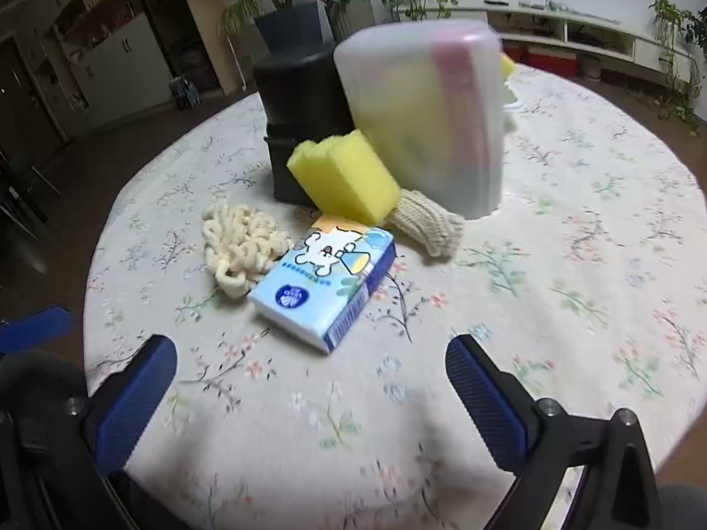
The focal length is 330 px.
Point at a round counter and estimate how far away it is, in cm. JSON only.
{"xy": [576, 247], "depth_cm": 16.4}
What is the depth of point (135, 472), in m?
0.133
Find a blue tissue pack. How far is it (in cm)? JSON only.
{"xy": [326, 282], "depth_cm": 17.1}
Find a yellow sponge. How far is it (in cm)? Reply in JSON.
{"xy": [344, 178], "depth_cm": 18.0}
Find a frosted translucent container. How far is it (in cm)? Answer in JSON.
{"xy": [427, 114], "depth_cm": 17.3}
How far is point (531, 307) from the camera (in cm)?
15.0
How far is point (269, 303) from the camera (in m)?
0.172
